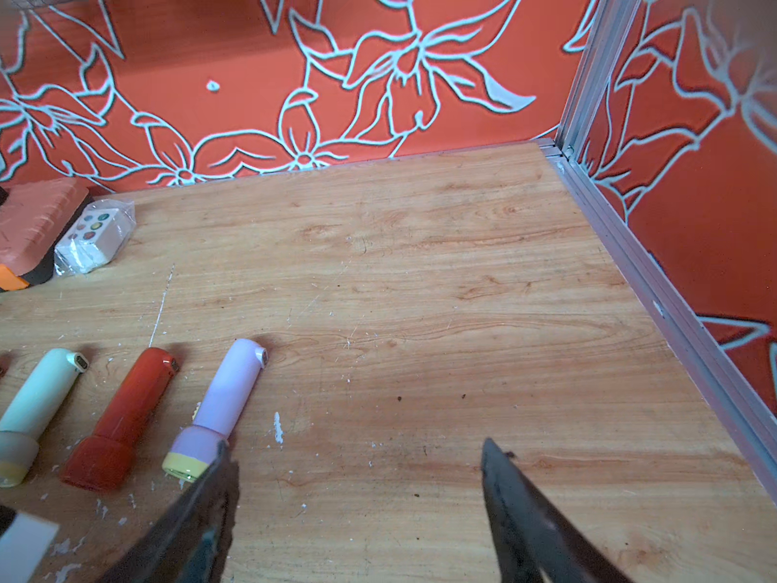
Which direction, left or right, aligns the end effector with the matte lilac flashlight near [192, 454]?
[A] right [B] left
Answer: B
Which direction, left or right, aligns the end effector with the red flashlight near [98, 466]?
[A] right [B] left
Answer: B
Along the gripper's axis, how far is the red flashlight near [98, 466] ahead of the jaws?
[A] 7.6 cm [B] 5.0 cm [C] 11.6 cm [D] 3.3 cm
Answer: C
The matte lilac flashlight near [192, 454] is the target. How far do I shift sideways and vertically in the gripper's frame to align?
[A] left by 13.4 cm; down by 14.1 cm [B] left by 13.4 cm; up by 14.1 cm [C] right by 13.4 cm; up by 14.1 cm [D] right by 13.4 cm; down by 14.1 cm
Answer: A
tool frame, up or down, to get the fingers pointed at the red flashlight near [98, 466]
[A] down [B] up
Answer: A
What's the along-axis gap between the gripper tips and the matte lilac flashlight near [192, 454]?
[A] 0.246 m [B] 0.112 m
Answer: B
